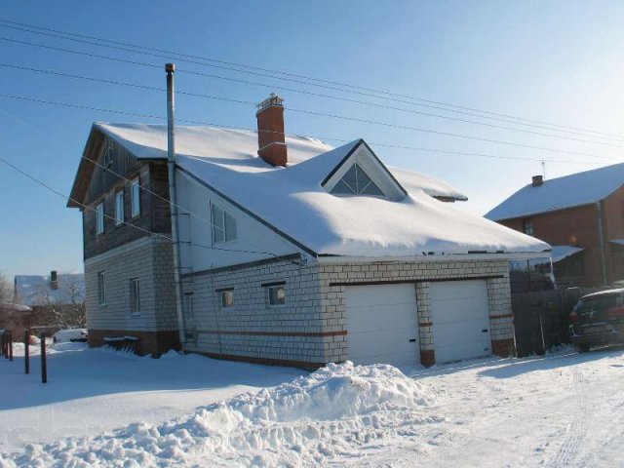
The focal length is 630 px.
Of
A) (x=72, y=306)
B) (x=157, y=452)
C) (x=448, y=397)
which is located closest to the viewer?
(x=157, y=452)

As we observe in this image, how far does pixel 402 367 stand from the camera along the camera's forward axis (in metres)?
13.5

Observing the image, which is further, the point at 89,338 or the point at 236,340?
the point at 89,338

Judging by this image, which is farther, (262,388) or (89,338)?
(89,338)

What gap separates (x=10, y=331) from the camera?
19234mm

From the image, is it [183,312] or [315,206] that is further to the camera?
[183,312]

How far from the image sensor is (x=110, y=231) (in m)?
22.3

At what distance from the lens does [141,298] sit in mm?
19672

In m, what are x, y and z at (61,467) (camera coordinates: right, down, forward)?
(-2.47, 2.31, 6.22)

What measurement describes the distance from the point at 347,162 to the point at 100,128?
32.6 feet

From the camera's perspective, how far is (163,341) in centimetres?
1858

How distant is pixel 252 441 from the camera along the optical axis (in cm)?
740

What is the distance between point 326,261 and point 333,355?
6.47 feet

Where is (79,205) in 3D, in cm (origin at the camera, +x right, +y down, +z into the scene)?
(-969, -120, 2623)

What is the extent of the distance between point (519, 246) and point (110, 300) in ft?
47.9

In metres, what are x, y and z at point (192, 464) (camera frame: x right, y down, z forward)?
(-1.23, 2.38, 6.50)

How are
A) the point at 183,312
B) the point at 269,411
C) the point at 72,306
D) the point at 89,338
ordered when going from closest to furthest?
the point at 269,411, the point at 183,312, the point at 89,338, the point at 72,306

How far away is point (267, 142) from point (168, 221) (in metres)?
3.85

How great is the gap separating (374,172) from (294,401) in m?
9.07

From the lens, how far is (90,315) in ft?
83.2

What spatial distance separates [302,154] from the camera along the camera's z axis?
21844 mm

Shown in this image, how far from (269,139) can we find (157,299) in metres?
5.87

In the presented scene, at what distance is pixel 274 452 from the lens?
7043 millimetres
